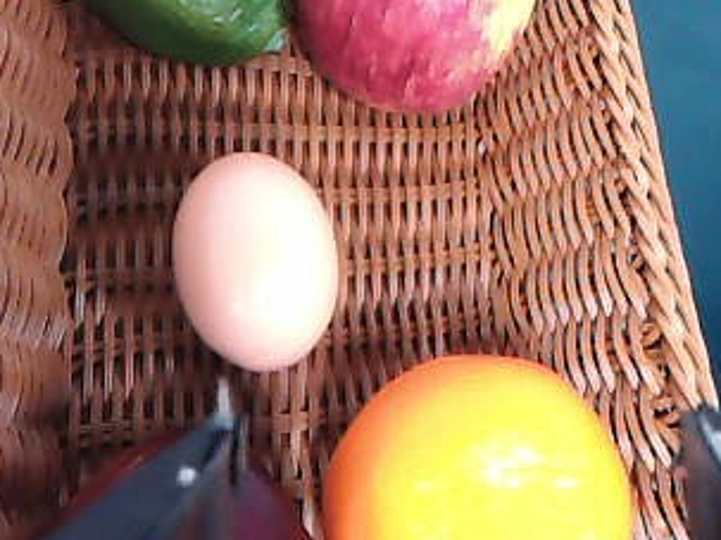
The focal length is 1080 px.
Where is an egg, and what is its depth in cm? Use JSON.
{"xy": [255, 241], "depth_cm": 28.0}
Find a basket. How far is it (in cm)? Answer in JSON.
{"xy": [503, 224], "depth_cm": 34.9}
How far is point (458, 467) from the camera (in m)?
0.256
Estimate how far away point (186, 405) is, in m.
0.303
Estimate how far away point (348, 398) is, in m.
0.315
